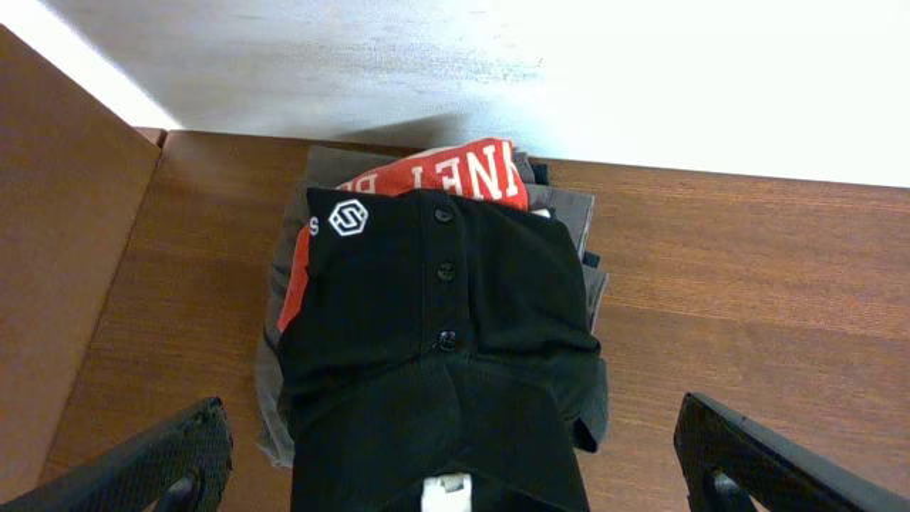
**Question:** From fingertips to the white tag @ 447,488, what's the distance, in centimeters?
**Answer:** ~20.8 centimeters

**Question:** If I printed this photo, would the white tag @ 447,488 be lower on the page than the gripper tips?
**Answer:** Yes

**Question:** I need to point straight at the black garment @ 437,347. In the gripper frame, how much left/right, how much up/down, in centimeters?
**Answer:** Left: 1.1 centimeters, down: 9.3 centimeters

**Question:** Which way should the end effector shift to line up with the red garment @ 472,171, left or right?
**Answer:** Right

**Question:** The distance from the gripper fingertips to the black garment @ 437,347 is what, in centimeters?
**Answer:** ~17.4 centimeters

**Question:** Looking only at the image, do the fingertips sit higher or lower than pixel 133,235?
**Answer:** Lower

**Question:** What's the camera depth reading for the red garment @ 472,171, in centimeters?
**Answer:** ~34.6 centimeters

